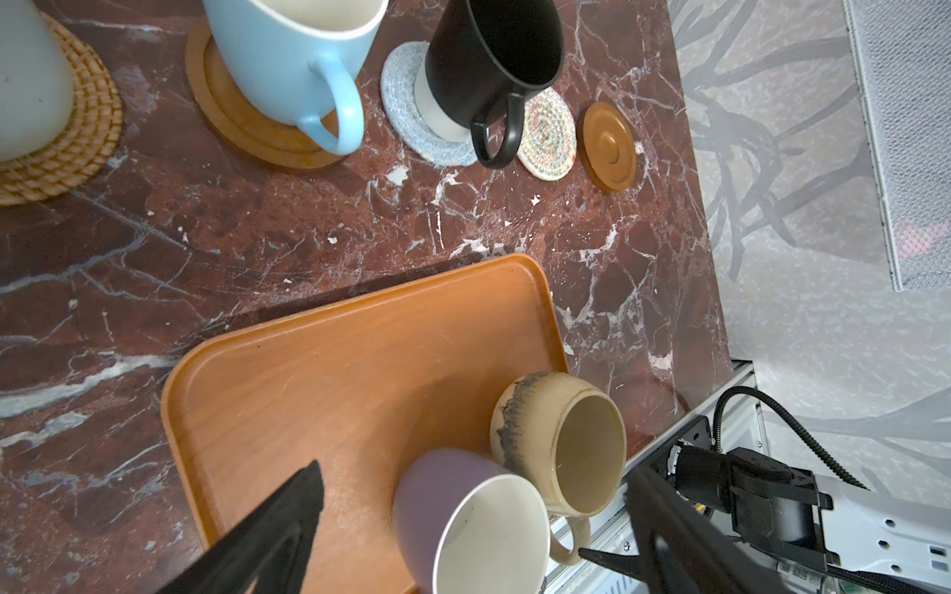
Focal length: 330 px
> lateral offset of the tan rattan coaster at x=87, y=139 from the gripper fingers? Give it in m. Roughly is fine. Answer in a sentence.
The left/right gap between the gripper fingers and the tan rattan coaster at x=87, y=139 measures 0.21 m to the left.
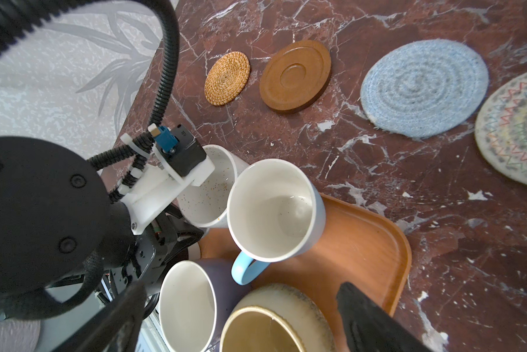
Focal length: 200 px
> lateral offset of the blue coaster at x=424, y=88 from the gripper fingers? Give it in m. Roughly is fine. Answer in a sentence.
The left/right gap between the gripper fingers and the blue coaster at x=424, y=88 measures 0.21 m to the right.
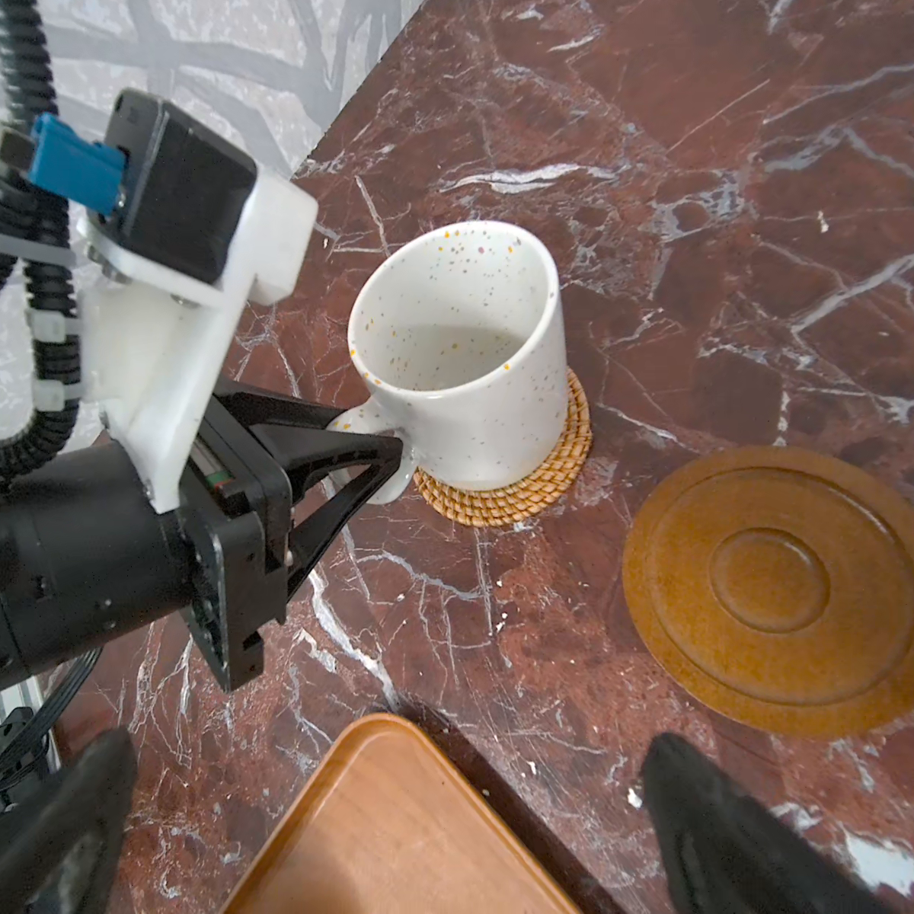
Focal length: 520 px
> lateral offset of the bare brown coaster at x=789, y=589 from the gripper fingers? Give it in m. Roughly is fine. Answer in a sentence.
The left/right gap between the gripper fingers and the bare brown coaster at x=789, y=589 measures 0.17 m to the right.
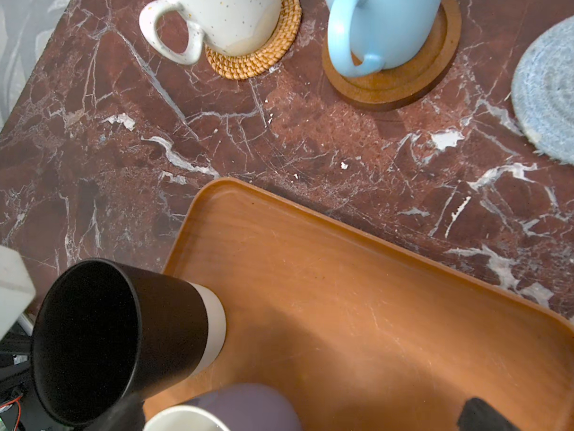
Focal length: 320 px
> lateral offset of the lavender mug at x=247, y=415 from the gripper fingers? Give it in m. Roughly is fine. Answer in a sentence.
The left/right gap between the gripper fingers and the lavender mug at x=247, y=415 measures 0.03 m to the left.
